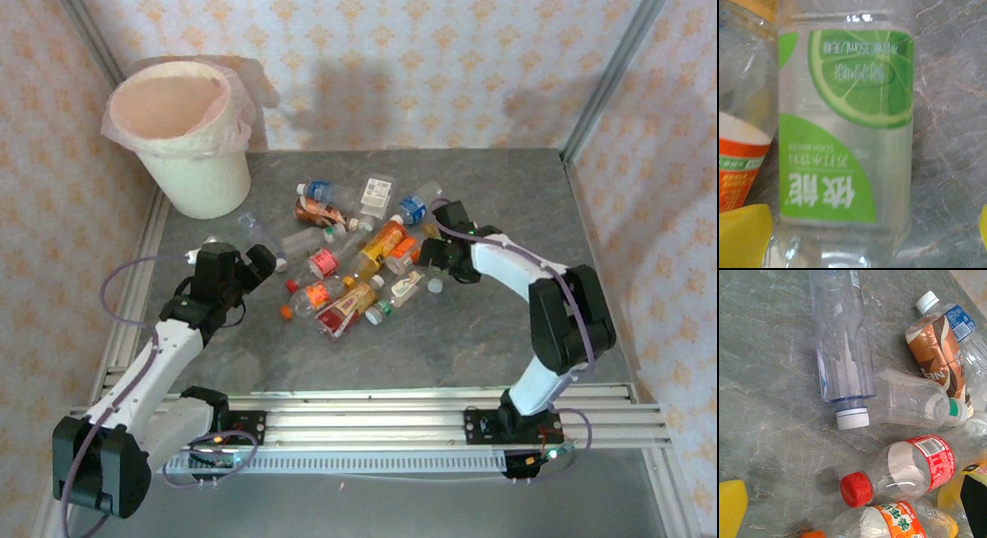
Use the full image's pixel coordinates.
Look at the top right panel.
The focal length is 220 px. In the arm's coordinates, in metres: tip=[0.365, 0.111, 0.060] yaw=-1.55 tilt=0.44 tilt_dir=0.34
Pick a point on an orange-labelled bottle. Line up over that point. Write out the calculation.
Orange-labelled bottle: at (722, 162)
Spot straight below the gripper: (875, 214)
Offset right in the image ≈ -0.071 m
Offset up in the image ≈ 0.021 m
Image right, in the arm's axes = (cos(yaw), sin(yaw)) = (cos(-1.55), sin(-1.55)) = (0.021, -1.000)
Image up, in the arm's axes = (-sin(yaw), cos(yaw)) = (1.000, 0.021)
Move = offset right · image right + offset up · image up = -0.071 · (0.021, -1.000) + 0.021 · (1.000, 0.021) = (0.020, 0.071) m
Target = tip + move = (0.365, 0.111) + (0.020, 0.071) = (0.385, 0.182) m
Length of the move = √(0.020² + 0.071²) = 0.074 m
Lined up already (within 0.02 m)? 0.074 ≥ 0.02, so no
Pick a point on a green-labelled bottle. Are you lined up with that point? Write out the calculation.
Green-labelled bottle: at (845, 139)
Spot straight below the gripper: (875, 214)
Offset right in the image ≈ -0.009 m
Offset up in the image ≈ 0.032 m
Image right, in the arm's axes = (cos(yaw), sin(yaw)) = (cos(-1.55), sin(-1.55)) = (0.021, -1.000)
Image up, in the arm's axes = (-sin(yaw), cos(yaw)) = (1.000, 0.021)
Move = offset right · image right + offset up · image up = -0.009 · (0.021, -1.000) + 0.032 · (1.000, 0.021) = (0.032, 0.010) m
Target = tip + move = (0.365, 0.111) + (0.032, 0.010) = (0.397, 0.121) m
Length of the move = √(0.032² + 0.010²) = 0.034 m
Lined up (within 0.02 m)? 0.034 ≥ 0.02, so no
